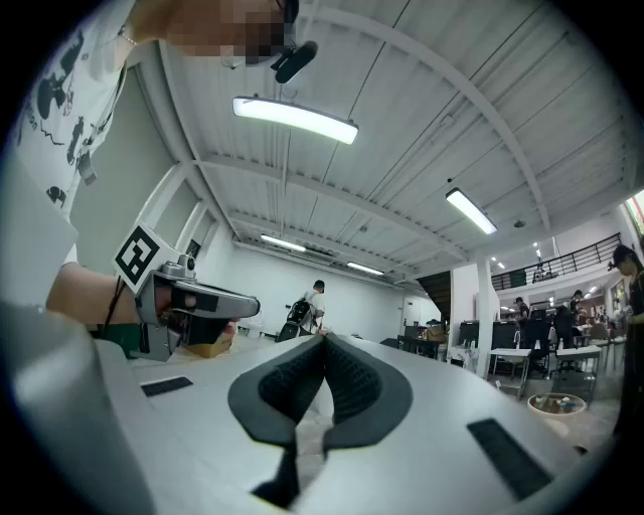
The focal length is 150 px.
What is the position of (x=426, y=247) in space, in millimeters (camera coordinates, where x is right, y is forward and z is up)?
(2469, 3330, 271)

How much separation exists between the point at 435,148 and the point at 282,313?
17.529 feet

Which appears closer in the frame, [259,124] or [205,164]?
[259,124]

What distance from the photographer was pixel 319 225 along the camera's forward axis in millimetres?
3554

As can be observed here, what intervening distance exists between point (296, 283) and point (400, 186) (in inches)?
165.99

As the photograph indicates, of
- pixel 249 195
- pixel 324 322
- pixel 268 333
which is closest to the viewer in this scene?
pixel 249 195

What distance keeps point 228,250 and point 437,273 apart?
6.579 m

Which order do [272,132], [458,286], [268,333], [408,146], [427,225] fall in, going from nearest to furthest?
1. [408,146]
2. [272,132]
3. [427,225]
4. [458,286]
5. [268,333]

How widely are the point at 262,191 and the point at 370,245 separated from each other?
2.890 m

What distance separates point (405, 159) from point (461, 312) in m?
4.092

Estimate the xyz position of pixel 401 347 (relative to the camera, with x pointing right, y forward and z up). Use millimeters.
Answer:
(2553, 4340, -2943)

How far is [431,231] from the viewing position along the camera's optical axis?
2733 mm

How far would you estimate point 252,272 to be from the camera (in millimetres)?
4821

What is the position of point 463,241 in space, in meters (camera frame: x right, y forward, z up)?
(3.069, 2.693, 0.380)

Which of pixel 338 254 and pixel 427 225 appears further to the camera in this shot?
pixel 338 254

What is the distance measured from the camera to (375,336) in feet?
17.497

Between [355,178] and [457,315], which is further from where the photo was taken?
[457,315]

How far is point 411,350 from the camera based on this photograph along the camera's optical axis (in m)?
3.846

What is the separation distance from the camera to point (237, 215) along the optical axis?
11.745 ft

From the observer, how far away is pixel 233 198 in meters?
3.083

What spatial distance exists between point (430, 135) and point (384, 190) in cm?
103.0

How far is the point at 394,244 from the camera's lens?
141.61 inches

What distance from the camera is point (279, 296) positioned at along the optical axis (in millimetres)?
4863
